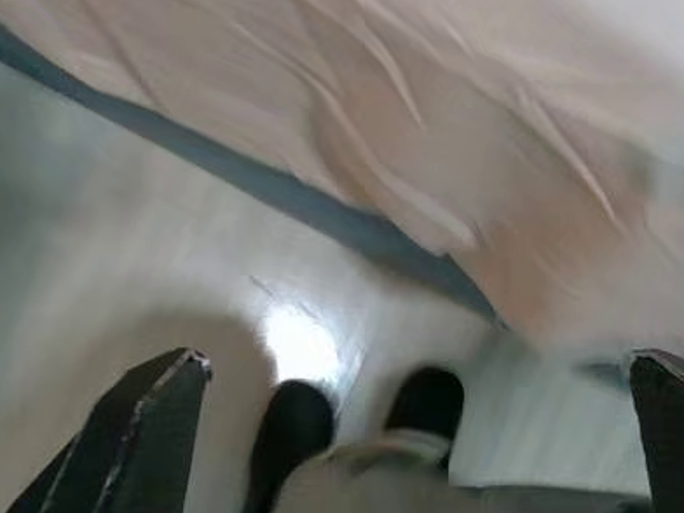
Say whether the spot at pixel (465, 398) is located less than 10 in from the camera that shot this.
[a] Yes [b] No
b
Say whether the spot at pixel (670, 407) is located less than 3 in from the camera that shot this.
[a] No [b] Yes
a
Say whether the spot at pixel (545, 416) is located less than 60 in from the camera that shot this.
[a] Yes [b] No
a
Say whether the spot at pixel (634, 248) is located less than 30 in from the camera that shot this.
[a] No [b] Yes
b
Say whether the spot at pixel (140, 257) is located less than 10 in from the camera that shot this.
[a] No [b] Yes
a
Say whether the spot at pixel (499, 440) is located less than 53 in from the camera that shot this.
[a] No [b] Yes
b
